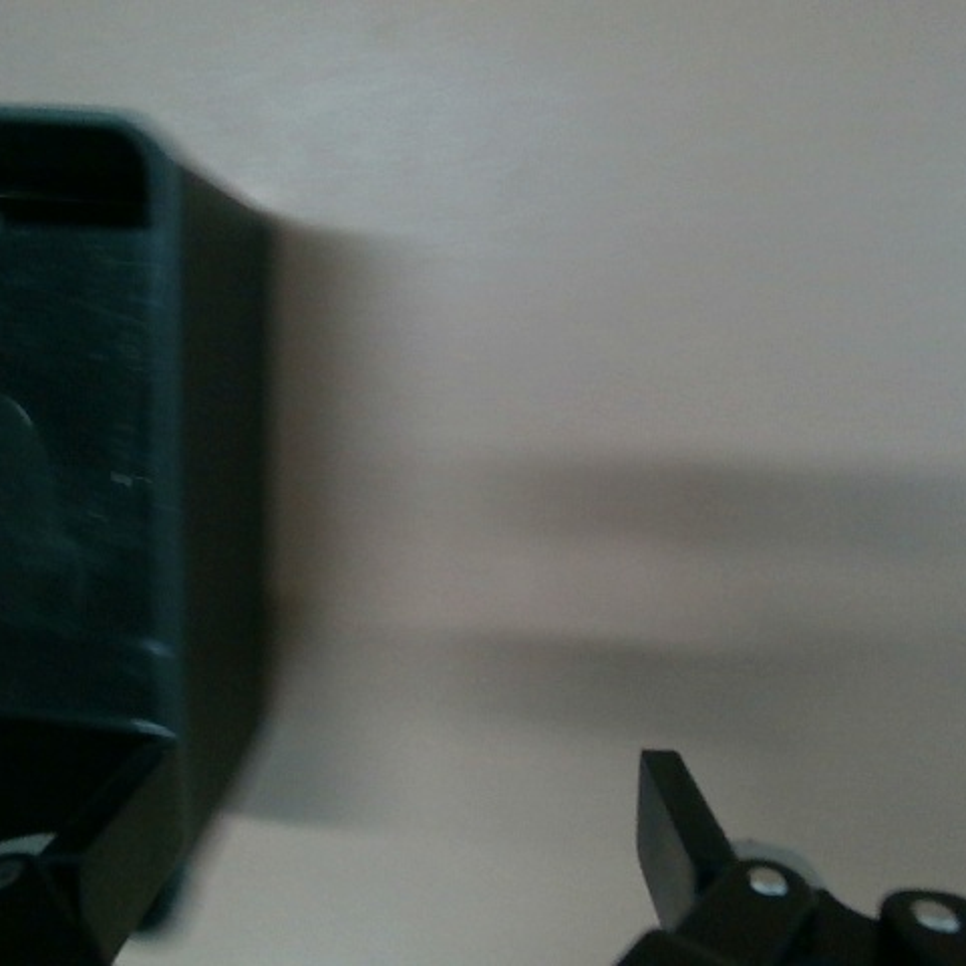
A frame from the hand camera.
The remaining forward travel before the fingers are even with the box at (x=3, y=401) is 6.3 in.
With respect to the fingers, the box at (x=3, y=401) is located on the left.
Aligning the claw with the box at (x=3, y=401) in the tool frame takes 7.0 in to the left and 3.0 in up.
